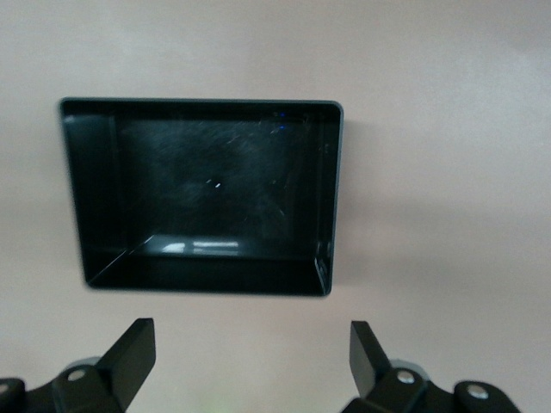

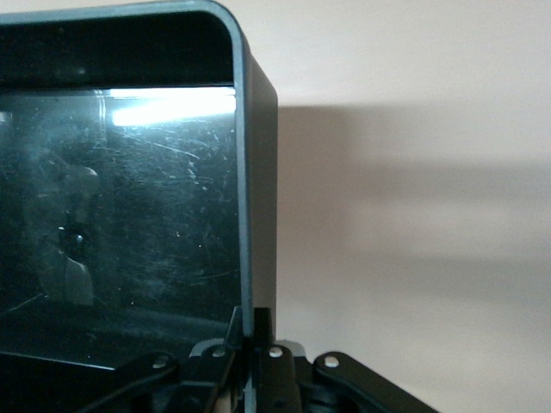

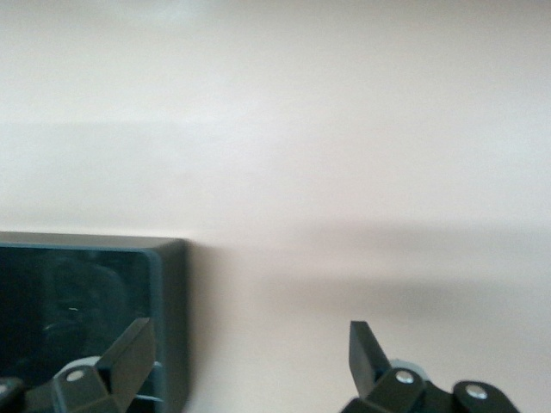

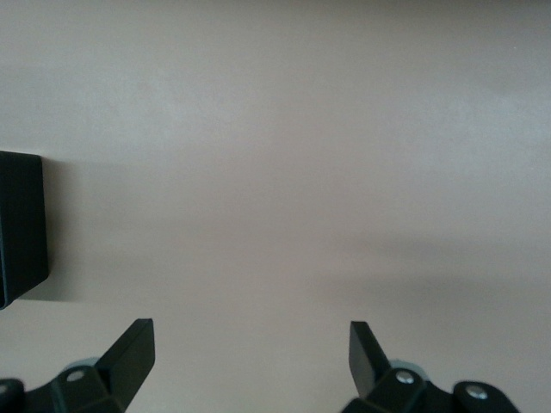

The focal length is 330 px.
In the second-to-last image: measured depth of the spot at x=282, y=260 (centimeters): 39.4
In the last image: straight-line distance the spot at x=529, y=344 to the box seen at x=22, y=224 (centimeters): 86.2
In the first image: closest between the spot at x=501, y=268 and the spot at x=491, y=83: spot at x=491, y=83
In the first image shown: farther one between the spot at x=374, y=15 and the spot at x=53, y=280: spot at x=53, y=280
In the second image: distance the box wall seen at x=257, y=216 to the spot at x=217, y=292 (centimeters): 11.0
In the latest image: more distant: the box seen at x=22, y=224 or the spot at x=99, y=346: spot at x=99, y=346
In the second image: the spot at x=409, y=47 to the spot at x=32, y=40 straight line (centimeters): 22.7
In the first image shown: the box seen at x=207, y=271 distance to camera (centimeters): 46.6
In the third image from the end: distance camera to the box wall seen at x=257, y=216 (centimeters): 12.9
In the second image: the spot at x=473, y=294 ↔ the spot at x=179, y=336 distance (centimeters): 23.6
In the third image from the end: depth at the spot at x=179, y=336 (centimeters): 23.1
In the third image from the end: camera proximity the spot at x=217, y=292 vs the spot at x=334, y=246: spot at x=217, y=292
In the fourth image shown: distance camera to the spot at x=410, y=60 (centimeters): 51.4
